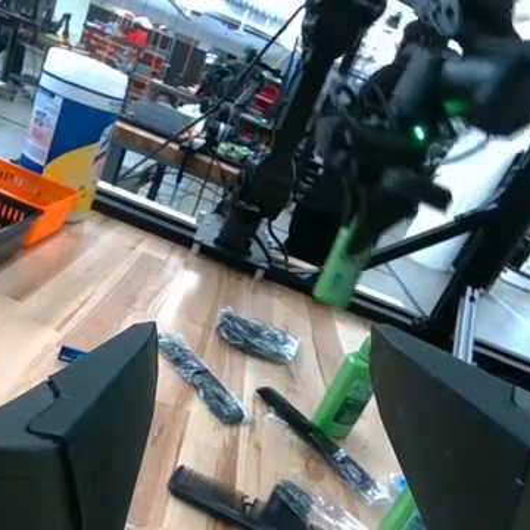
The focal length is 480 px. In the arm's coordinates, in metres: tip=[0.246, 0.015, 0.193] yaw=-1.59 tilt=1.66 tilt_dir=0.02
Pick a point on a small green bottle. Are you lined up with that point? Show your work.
Small green bottle: at (346, 398)
Where the gripper would land if lowered straight down: below the picture
Offset right in the picture ≈ 0.155 m
Offset up in the picture ≈ 0.276 m
Picture right, in the arm's axes = (cos(yaw), sin(yaw)) = (cos(-1.59), sin(-1.59)) = (-0.019, -1.000)
Picture up, in the arm's axes = (-sin(yaw), cos(yaw)) = (1.000, -0.019)
Move = offset right × picture right + offset up × picture up = 0.155 × (-0.019, -1.000) + 0.276 × (1.000, -0.019) = (0.273, -0.160) m
New position = tip + move = (0.246, 0.015) + (0.273, -0.160) = (0.519, -0.145) m
Length of the move = √(0.273² + (-0.160)²) = 0.316 m
Lined up (within 0.02 m)? 0.316 ≥ 0.02, so no
